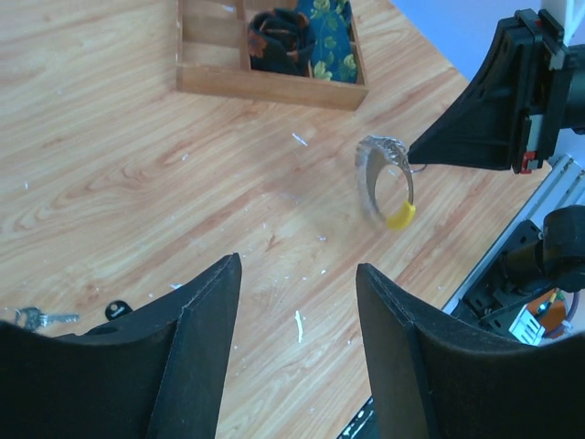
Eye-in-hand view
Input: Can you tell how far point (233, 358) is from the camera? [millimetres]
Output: Measured from the camera, point (233, 358) is 368 millimetres away.
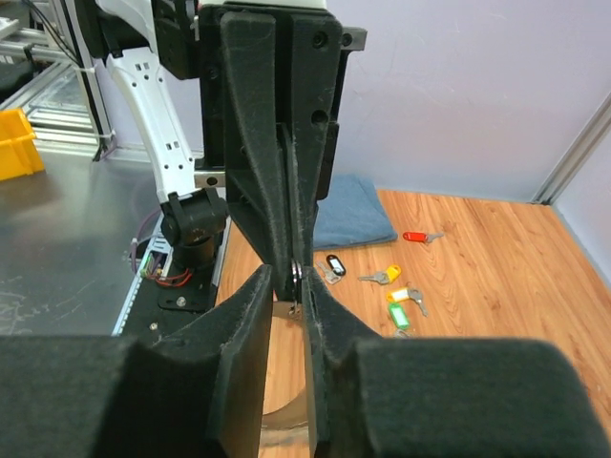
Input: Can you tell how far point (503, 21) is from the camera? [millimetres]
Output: Measured from the camera, point (503, 21) is 637 millimetres away.
